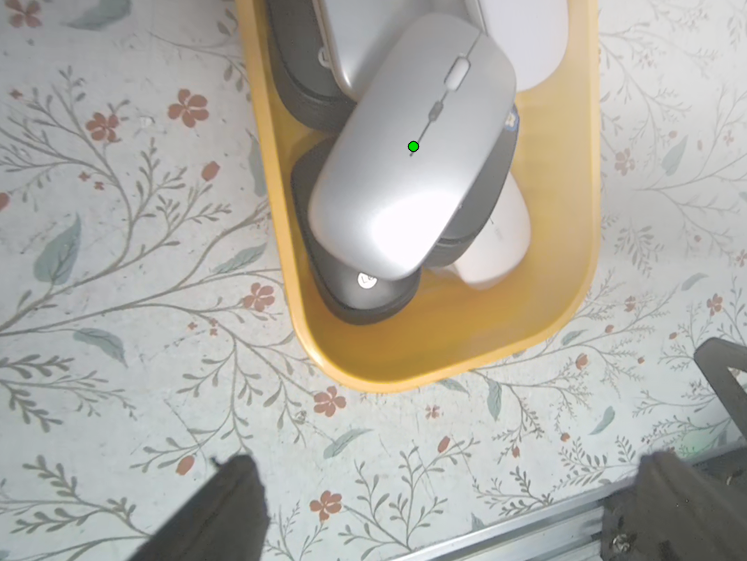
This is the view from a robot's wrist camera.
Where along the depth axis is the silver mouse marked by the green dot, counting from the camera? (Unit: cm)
18.0 cm.
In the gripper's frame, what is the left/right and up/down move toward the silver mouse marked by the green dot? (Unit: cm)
Left by 1.2 cm, then up by 2.8 cm.
